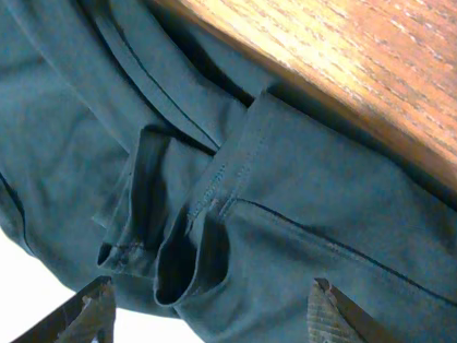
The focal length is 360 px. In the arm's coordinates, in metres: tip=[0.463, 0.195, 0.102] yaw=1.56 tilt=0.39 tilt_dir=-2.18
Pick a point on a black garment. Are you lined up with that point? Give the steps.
Black garment: pixel (120, 155)
Spot straight below the gripper: (273, 206)
Error right in the picture: about -0.100 m
Error up in the picture: about 0.019 m
Picture right, in the arm's axes = (cos(yaw), sin(yaw)) = (cos(1.56), sin(1.56)) = (0.011, 1.000)
Picture up, in the arm's axes = (-sin(yaw), cos(yaw)) = (-1.000, 0.011)
Move = error right * picture right + error up * picture up = -0.100 * (0.011, 1.000) + 0.019 * (-1.000, 0.011) = (-0.020, -0.100) m
Target = tip + move = (0.463, 0.195) + (-0.020, -0.100) = (0.443, 0.095) m
Length of the move = sqrt((-0.020)^2 + (-0.100)^2) = 0.102 m
Lined up (within 0.02 m)? 0.102 >= 0.02, so no
